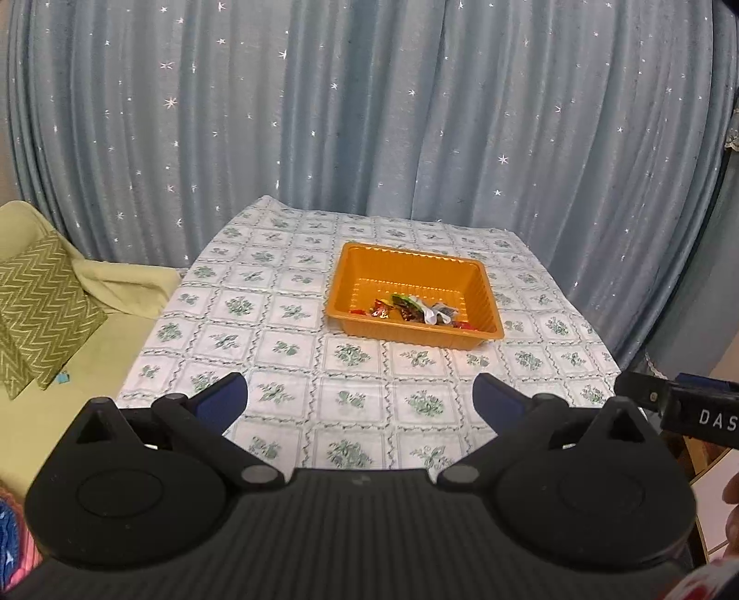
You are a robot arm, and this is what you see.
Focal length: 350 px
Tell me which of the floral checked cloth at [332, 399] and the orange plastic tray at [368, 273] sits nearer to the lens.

The floral checked cloth is closer to the camera.

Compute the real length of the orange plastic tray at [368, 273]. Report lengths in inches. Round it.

Approximately 11 in.

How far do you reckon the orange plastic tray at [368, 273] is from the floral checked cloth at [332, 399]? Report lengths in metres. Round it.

roughly 0.29 m

